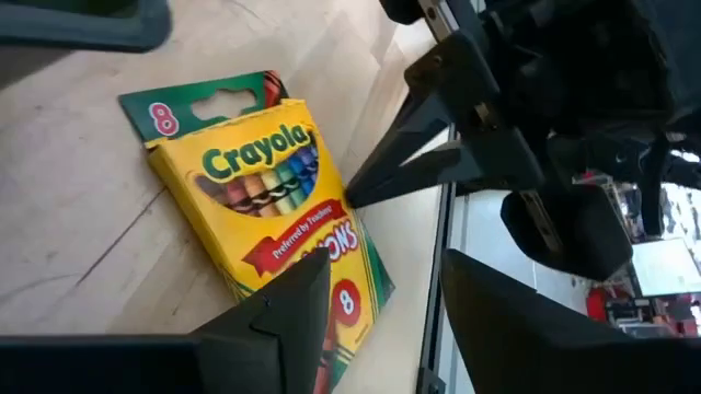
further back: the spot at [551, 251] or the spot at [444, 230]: the spot at [444, 230]
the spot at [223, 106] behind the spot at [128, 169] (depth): 0.031 m
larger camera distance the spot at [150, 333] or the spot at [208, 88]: the spot at [208, 88]
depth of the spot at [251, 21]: 0.152 m
